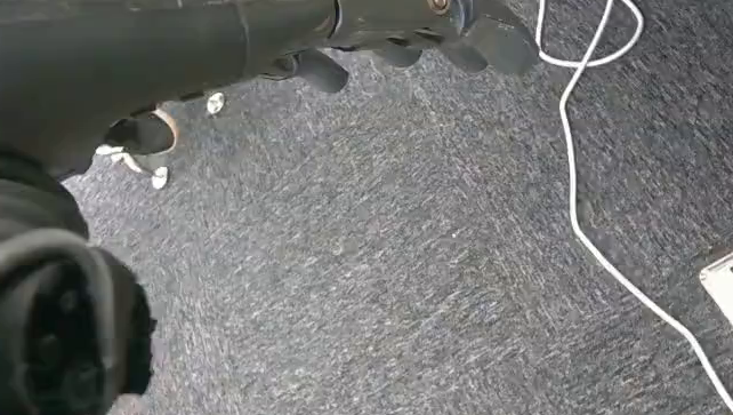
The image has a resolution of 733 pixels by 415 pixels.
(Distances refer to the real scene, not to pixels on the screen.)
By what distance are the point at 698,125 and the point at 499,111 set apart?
9.86 inches

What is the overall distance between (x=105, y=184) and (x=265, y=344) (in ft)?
2.36

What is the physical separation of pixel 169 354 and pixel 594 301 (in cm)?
78.1

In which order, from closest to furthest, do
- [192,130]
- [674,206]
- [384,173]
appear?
[674,206], [384,173], [192,130]

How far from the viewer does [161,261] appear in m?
1.06

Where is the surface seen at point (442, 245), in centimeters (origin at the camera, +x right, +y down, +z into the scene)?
(10.7, 5.3, 67.5)

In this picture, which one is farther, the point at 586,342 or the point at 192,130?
the point at 192,130

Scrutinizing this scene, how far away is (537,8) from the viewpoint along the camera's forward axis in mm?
683

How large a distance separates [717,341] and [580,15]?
0.45 m

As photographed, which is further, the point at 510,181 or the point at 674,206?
the point at 510,181

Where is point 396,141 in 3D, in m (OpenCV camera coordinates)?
(0.050, -0.104, 0.775)

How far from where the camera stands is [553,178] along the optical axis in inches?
23.77

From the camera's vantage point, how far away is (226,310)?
35.51 inches

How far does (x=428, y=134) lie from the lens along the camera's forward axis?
741 millimetres

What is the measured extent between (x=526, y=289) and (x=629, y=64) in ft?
1.01

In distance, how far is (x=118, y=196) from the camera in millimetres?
1234

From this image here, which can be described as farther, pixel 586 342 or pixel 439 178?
pixel 439 178

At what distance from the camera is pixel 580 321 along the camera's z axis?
53.5cm

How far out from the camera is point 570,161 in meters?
0.59

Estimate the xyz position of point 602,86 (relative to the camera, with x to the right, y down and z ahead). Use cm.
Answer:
(29.9, -15.4, 59.6)

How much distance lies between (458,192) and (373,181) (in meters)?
0.15

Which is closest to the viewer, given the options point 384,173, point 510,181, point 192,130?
point 510,181

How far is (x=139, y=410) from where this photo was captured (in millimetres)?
962
